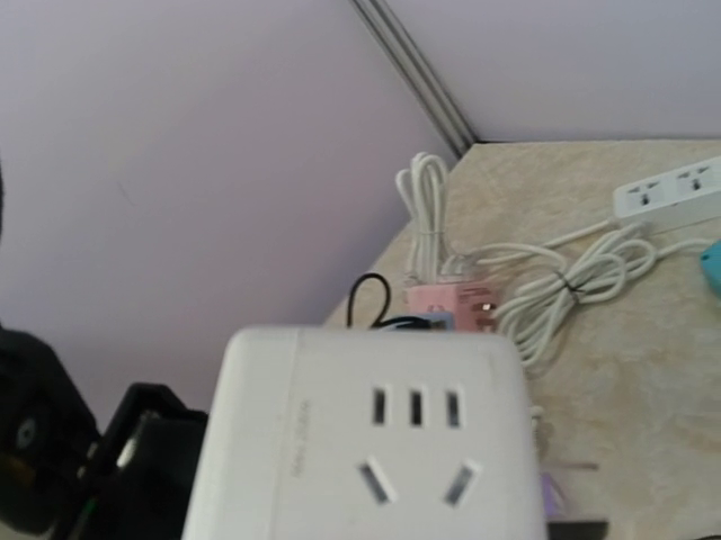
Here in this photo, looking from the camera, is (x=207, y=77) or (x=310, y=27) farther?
(x=310, y=27)

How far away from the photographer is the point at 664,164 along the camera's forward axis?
0.56 m

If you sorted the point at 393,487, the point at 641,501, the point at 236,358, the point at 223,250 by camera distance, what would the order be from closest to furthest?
1. the point at 393,487
2. the point at 236,358
3. the point at 641,501
4. the point at 223,250

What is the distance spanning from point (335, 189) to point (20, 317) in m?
0.43

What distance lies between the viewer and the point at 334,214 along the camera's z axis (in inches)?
30.98

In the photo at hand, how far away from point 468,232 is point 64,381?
24.13 inches

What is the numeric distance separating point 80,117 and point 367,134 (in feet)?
1.26

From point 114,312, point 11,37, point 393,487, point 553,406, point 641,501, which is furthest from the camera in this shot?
point 114,312

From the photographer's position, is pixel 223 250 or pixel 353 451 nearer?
pixel 353 451

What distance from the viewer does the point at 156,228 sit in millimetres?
657

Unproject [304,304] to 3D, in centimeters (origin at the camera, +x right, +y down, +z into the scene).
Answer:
(-6.9, 4.6, 78.1)

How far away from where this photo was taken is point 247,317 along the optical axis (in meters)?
0.74

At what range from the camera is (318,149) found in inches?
29.91

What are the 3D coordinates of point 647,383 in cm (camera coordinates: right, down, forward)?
(22.7, 8.7, 41.2)

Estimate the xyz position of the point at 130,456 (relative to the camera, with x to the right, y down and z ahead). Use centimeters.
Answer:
(-7.2, 6.0, 17.2)

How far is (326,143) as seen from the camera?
76.4cm

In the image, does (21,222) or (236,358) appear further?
(21,222)

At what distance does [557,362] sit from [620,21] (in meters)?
0.35

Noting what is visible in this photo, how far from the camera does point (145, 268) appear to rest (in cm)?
65.7

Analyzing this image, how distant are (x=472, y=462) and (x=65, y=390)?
9.8 centimetres

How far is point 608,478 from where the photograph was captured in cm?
37.9

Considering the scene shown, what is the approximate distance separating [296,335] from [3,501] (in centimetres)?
7.7

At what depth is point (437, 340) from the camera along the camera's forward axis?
0.337 feet
